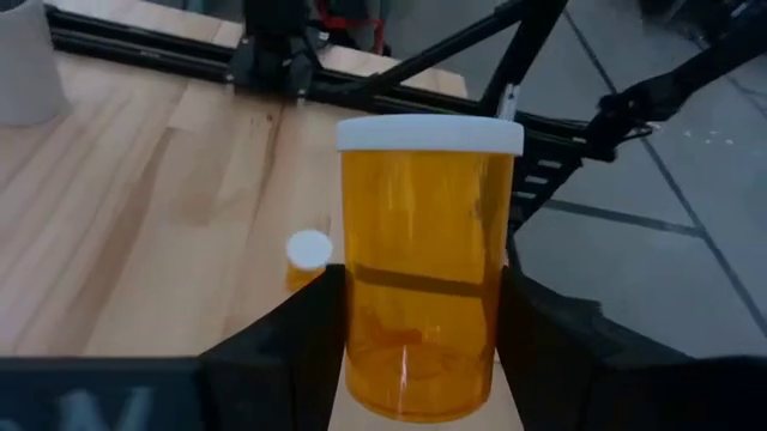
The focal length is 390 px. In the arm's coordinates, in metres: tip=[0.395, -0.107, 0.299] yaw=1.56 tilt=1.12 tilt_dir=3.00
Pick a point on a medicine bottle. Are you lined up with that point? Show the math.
Medicine bottle: pixel (422, 259)
Where the gripper would land, going straight down: (422, 286)
Offset right in the image ≈ -0.008 m
Offset up in the image ≈ -0.008 m (measured parallel to the ground, though from here the point appears above the landing spot)
Image right, in the arm's axes = (cos(yaw), sin(yaw)) = (cos(1.56), sin(1.56)) = (0.011, 1.000)
Image up, in the arm's axes = (-sin(yaw), cos(yaw)) = (-1.000, 0.011)
Move = offset right · image right + offset up · image up = -0.008 · (0.011, 1.000) + (-0.008) · (-1.000, 0.011) = (0.008, -0.008) m
Target = tip + move = (0.395, -0.107) + (0.008, -0.008) = (0.403, -0.115) m
Distance to move = √(0.008² + (-0.008)²) = 0.011 m
Lined up (within 0.02 m)? 0.011 < 0.02, so yes
